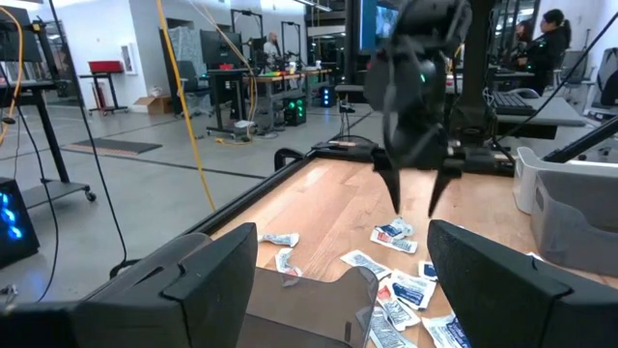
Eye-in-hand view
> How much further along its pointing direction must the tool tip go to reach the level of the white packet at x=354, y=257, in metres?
0.246 m ahead.
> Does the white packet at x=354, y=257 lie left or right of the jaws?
Right, as far as I can tell.
